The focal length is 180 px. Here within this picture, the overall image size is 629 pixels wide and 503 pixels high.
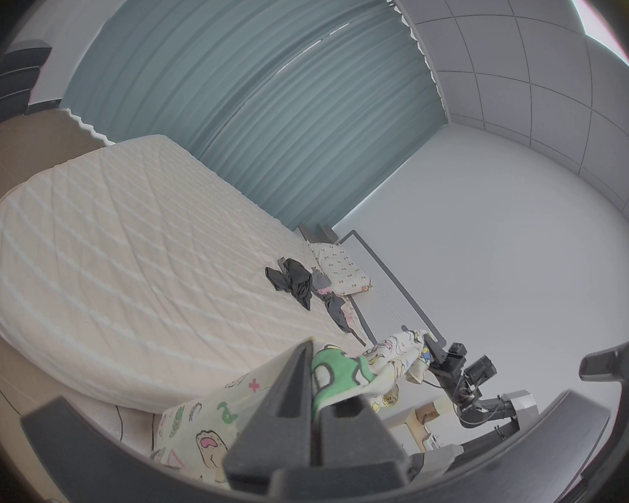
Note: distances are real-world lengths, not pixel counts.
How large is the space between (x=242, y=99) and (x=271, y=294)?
1.543m

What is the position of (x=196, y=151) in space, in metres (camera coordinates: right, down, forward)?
(-1.015, -0.864, 1.286)

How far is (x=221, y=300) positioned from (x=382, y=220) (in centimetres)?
179.9

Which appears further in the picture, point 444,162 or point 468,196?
point 444,162

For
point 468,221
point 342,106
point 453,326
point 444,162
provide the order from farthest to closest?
point 444,162 > point 342,106 > point 468,221 > point 453,326

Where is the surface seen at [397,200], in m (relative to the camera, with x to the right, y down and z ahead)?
(0.934, -0.573, 1.902)

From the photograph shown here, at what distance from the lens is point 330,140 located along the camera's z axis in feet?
5.431

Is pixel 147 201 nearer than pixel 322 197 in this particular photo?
Yes

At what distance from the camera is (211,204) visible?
920 millimetres

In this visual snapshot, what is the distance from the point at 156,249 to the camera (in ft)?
1.493

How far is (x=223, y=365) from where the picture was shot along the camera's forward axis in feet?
1.285

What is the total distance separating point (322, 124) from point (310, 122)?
0.131m

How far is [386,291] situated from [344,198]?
1.209m

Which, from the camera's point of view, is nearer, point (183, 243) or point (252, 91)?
point (183, 243)

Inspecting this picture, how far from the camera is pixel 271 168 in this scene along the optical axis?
5.401ft

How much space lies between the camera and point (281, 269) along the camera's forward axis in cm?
104.7

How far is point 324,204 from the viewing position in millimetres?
2123

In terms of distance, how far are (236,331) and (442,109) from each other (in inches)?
122.85

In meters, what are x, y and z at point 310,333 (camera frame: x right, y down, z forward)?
(-0.019, 0.381, 0.812)

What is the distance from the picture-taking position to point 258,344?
1.757 feet

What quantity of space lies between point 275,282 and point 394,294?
41.26 inches

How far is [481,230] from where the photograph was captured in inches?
46.46

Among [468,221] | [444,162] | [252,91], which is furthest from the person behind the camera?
[444,162]
